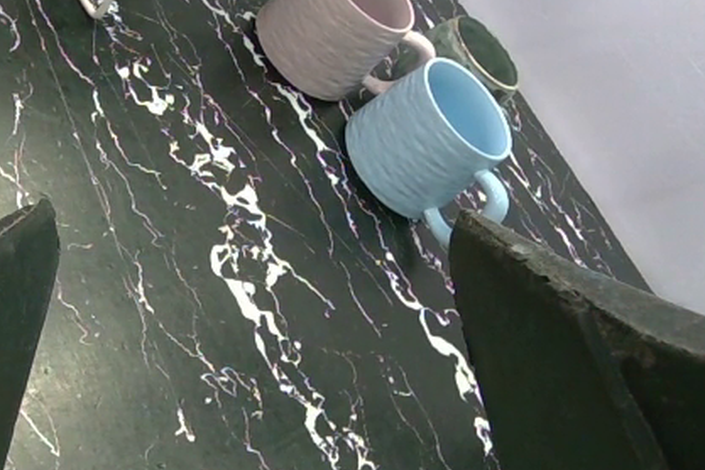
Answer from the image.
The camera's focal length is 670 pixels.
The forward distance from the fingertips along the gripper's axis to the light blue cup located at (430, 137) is 9 in.
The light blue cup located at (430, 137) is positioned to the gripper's right.
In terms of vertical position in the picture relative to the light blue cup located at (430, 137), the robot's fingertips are further down.
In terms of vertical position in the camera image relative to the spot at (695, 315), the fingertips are further up.
